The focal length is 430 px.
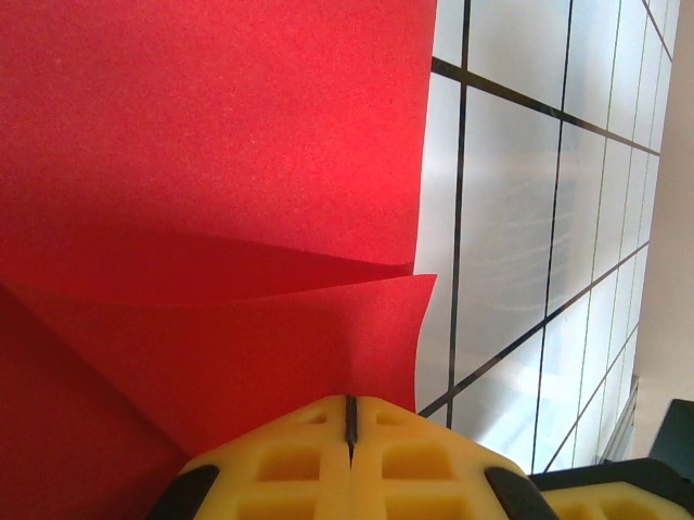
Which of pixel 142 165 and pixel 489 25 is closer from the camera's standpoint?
pixel 142 165

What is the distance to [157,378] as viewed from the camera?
6.3 centimetres

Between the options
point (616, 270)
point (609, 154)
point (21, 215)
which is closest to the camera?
point (21, 215)

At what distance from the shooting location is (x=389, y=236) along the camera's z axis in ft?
0.341

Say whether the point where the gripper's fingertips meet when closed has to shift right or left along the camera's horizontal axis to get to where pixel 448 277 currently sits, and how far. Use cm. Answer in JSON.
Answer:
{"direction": "right", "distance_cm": 3.1}

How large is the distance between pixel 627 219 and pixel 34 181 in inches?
16.87

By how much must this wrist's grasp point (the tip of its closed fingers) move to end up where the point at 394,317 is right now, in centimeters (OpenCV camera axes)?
(1.1, -2.0, 1.3)

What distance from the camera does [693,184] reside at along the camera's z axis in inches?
20.34

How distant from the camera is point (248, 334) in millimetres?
75

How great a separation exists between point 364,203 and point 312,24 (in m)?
0.037

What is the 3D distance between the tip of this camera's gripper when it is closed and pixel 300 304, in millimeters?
30

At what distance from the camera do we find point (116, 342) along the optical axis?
5.9 cm

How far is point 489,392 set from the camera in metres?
0.171

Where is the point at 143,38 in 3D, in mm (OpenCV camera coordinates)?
(-27, -30, 57)

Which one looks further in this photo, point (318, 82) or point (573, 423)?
point (573, 423)

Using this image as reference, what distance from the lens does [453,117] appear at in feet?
0.404

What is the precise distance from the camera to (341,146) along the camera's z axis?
0.288 ft

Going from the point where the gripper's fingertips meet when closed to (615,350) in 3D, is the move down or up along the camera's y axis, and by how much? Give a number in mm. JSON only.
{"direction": "down", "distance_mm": 49}

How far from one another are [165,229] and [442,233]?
84 millimetres

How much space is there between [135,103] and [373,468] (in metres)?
0.062

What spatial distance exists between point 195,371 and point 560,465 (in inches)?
11.77

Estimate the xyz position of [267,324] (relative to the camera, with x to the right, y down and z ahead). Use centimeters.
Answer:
(-1.4, 1.1, 7.7)

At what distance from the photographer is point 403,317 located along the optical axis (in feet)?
0.360

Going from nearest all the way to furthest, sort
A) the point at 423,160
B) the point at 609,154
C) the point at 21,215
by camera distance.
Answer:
1. the point at 21,215
2. the point at 423,160
3. the point at 609,154

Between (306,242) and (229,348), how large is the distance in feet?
0.082

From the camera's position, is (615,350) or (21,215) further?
(615,350)

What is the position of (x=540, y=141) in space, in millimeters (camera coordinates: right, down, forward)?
(83, -51, 181)
